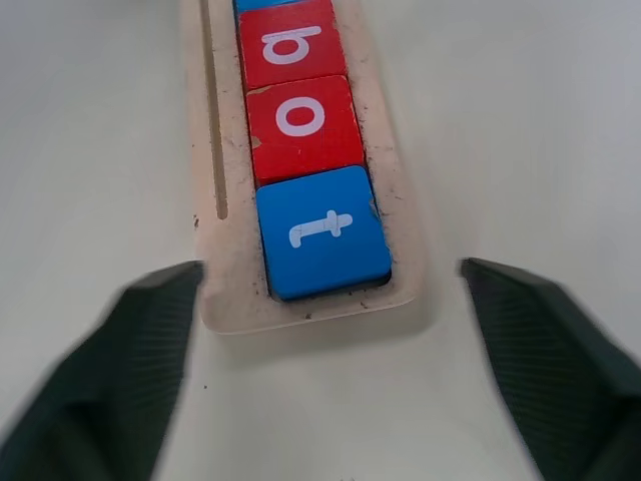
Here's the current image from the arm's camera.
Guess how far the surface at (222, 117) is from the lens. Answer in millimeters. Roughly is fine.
125
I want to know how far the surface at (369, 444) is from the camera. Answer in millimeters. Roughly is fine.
103
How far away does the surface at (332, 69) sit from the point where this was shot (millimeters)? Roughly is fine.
122
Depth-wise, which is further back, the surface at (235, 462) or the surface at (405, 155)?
surface at (405, 155)
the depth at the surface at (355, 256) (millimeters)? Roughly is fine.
101
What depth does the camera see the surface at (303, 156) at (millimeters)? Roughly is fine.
112
